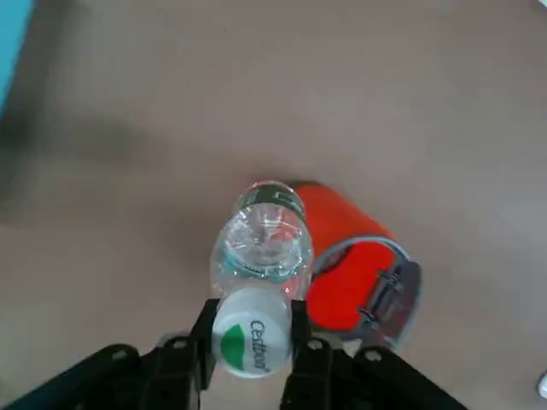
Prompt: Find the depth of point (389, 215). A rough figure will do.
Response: around 652 millimetres

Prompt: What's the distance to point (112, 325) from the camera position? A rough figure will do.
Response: around 588 millimetres

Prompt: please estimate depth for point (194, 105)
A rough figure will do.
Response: around 499 millimetres

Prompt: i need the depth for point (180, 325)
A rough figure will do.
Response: around 622 millimetres

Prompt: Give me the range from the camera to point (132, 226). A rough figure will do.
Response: around 538 millimetres

